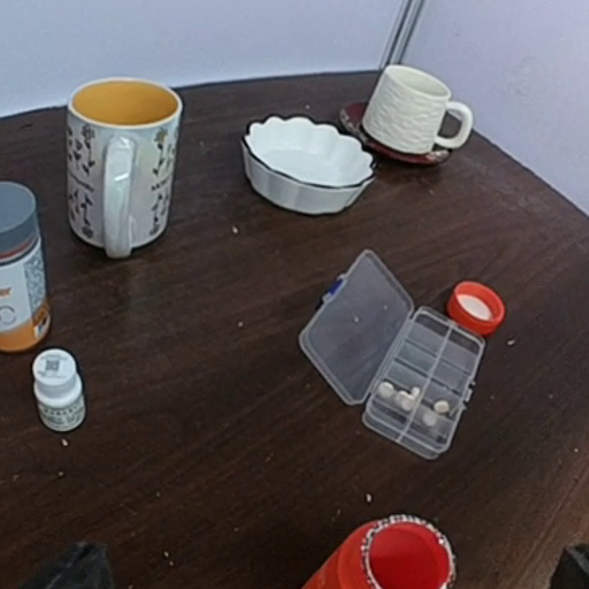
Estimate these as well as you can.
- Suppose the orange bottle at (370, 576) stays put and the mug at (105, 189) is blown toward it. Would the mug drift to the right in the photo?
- yes
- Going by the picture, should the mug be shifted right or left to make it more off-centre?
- left
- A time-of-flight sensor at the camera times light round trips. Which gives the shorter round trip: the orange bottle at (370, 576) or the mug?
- the orange bottle
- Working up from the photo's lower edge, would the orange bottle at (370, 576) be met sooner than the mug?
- yes
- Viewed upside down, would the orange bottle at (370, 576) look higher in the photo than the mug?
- yes
